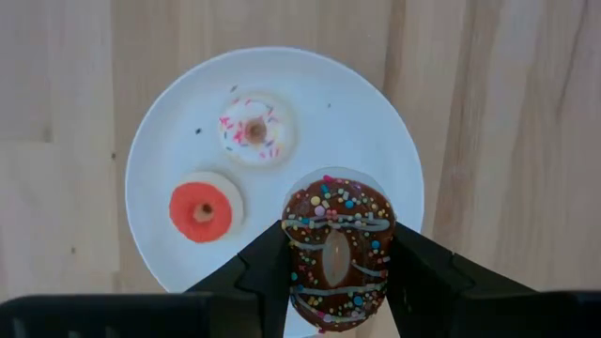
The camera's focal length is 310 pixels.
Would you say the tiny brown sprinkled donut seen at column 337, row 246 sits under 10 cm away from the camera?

Yes

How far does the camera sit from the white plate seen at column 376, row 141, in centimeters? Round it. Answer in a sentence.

The white plate seen at column 376, row 141 sits 20 cm from the camera.

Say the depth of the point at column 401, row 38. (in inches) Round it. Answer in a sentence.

The point at column 401, row 38 is at a depth of 8 in.

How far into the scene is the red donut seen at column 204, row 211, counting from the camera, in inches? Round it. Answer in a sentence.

From the viewpoint of this photo, the red donut seen at column 204, row 211 is 8 in away.

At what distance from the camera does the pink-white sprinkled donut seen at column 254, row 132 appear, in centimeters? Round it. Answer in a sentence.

In camera coordinates, the pink-white sprinkled donut seen at column 254, row 132 has a depth of 19 cm.

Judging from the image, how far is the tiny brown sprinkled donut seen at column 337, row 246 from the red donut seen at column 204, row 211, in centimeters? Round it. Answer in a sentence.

The estimated distance from the red donut seen at column 204, row 211 to the tiny brown sprinkled donut seen at column 337, row 246 is 14 cm.

